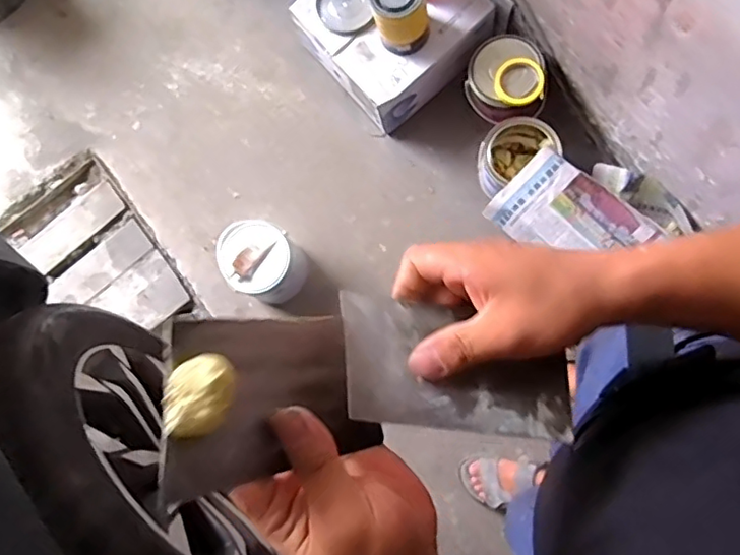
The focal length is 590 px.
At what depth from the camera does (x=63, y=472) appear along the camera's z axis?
735 mm

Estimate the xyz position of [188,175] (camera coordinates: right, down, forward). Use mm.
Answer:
(-470, -264, 1533)

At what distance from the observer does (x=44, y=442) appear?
0.745 metres

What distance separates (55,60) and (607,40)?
143.4cm

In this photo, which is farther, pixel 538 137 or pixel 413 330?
pixel 538 137

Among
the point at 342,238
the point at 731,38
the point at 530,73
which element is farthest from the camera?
the point at 342,238

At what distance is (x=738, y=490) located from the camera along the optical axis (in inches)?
10.14

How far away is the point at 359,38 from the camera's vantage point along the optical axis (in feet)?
4.386

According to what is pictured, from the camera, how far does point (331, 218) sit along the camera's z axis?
4.804 feet

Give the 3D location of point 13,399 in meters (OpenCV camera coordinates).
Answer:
(-0.458, 0.157, 0.760)

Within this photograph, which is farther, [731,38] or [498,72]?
[498,72]

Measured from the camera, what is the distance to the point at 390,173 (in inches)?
57.11

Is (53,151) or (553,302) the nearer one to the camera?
(553,302)

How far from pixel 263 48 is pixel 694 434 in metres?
1.461

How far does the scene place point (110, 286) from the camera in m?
1.520

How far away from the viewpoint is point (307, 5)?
135.9cm

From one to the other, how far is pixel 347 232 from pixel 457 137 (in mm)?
348

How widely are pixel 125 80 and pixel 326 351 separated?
1544mm

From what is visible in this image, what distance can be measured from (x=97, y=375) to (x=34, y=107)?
1.046 m

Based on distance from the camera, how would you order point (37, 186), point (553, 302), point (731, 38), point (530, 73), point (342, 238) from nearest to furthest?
point (553, 302) < point (731, 38) < point (530, 73) < point (342, 238) < point (37, 186)

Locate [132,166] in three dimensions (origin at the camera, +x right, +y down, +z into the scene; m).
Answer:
(-0.626, -0.294, 1.562)

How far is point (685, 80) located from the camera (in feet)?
3.221

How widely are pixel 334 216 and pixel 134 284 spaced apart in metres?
0.542
